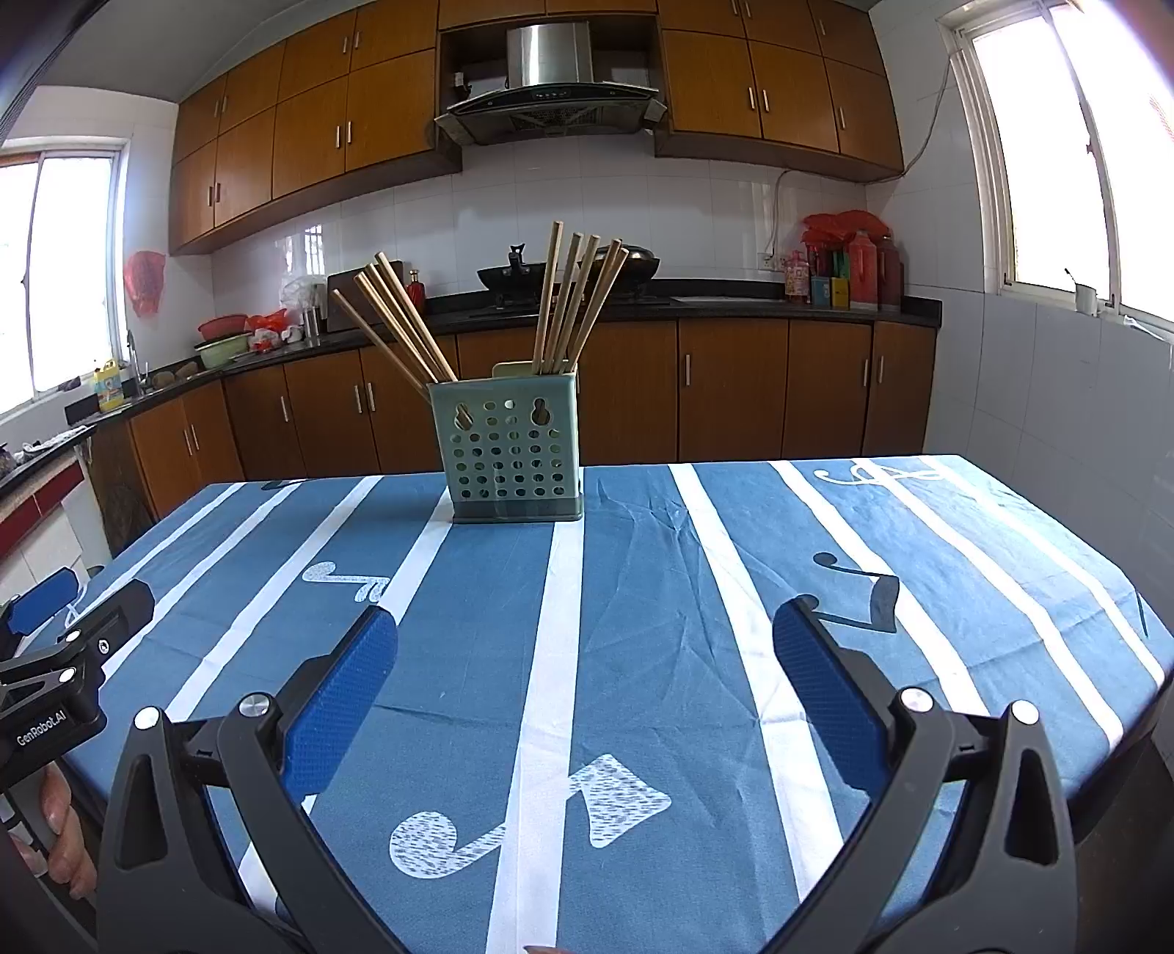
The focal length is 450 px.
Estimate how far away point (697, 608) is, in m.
0.31
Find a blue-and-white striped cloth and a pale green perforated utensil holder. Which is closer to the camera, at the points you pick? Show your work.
Blue-and-white striped cloth: pixel (585, 759), depth ≈ 20.1 cm
Pale green perforated utensil holder: pixel (511, 468), depth ≈ 41.9 cm
Comparison: 20.1 < 41.9
Closer to the camera: blue-and-white striped cloth
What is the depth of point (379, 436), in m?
1.60
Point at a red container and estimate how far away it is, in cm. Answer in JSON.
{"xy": [862, 253], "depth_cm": 147.6}
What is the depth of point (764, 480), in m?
0.51
